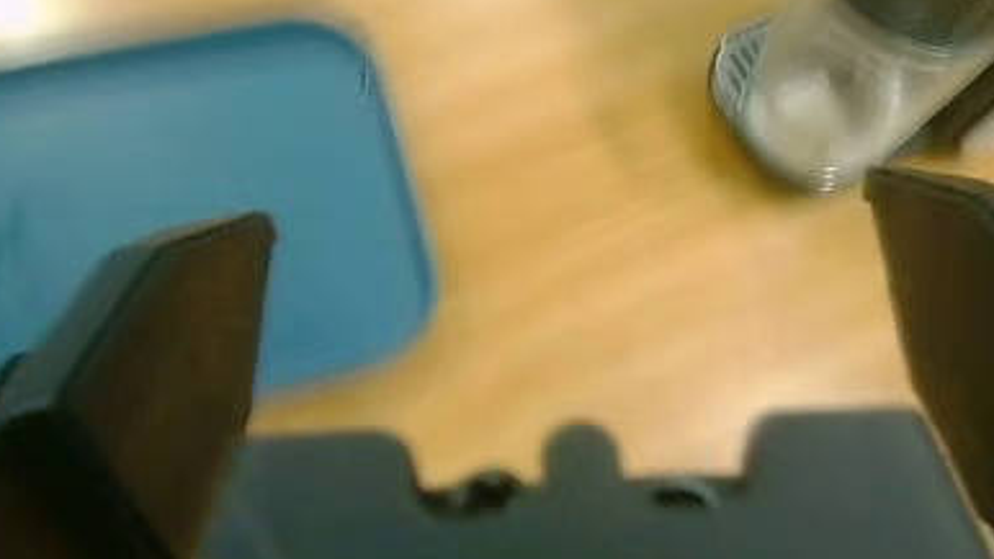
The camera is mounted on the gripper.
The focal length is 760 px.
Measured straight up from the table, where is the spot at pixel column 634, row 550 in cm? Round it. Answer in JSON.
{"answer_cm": 24}
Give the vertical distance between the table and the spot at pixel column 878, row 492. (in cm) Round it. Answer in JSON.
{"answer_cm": 24}
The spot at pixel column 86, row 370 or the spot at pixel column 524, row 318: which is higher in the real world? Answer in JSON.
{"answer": "spot at pixel column 86, row 370"}
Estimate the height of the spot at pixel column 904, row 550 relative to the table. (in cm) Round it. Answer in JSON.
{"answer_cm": 24}
